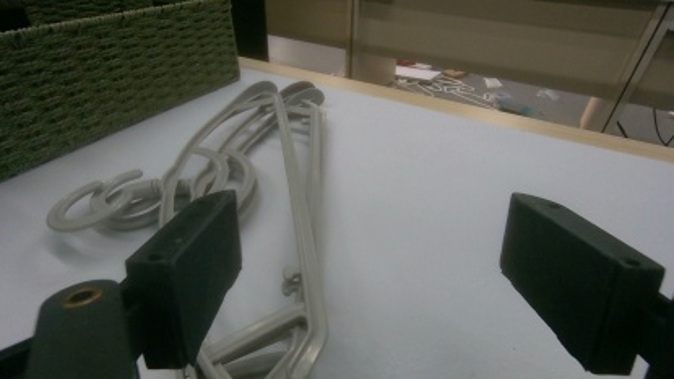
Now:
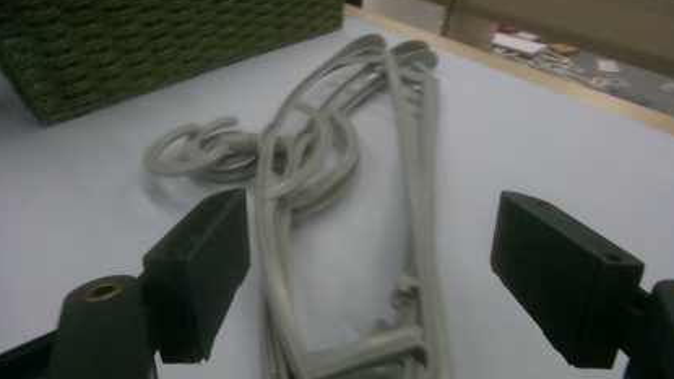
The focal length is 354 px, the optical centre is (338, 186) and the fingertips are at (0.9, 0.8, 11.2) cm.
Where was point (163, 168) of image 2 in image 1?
[68, 224]
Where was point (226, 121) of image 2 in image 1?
[131, 174]
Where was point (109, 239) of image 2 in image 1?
[15, 302]
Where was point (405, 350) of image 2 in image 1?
[290, 321]
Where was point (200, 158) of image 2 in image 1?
[106, 209]
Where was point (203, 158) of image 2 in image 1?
[109, 208]
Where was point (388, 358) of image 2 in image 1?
[279, 332]
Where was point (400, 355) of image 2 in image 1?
[288, 327]
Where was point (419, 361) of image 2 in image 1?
[303, 328]
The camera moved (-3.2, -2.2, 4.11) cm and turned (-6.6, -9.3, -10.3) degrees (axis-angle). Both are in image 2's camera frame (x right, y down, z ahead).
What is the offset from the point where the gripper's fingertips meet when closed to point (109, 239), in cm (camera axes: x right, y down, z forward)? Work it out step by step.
Match in image 1: (15, 302)
Lens distortion: small
Corrected for the turn = (15, 302) rotated by (6.6, 9.3, 10.3) degrees = (103, 201)
Shift in y = 201 − 239 = -38 px
Pixels from centre = 201 − 186 = 15 px
Depth = (focal length × move down − pixels from centre × move ahead) / shift = (354 × (-2.2) − 15 × 4.11) / (-38) = (-778.8 − 61.65) / (-38) = -840.45 / (-38) = 22.1 cm
Right of the camera = (x − centre x) × depth / focal length = (109 − 338) × 22.1 / 354 = -14.3 cm
Down from the camera = (y − centre y) × depth / focal length = (239 − 186) × 22.1 / 354 = 3.3 cm
From the fingertips = (right, down, depth) − fingertips = (-14.3, 3.3, 22.1) − (0.9, 0.8, 11.2) = (-15.2, 2.5, 10.9) cm
Would the fingertips close on that exact spot? no
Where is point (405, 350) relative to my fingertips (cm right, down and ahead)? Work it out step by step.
Match in image 1: (290, 321)
Lens distortion: small
Corrected for the turn = (290, 321) rotated by (6.6, 9.3, 10.3) degrees = (330, 270)
Shift in y = 270 − 350 = -80 px
Pixels from centre = 270 − 186 = 84 px
Depth = (focal length × move down − pixels from centre × move ahead) / shift = (354 × (-2.2) − 84 × 4.11) / (-80) = (-778.8 − 345.24) / (-80) = -1124.04 / (-80) = 14.1 cm
Right of the camera = (x − centre x) × depth / focal length = (405 − 338) × 14.1 / 354 = 2.7 cm
Down from the camera = (y − centre y) × depth / focal length = (350 − 186) × 14.1 / 354 = 6.5 cm
From the fingertips = (right, down, depth) − fingertips = (2.7, 6.5, 14.1) − (0.9, 0.8, 11.2) = (1.8, 5.7, 2.9) cm
Would the fingertips close on that exact spot? no
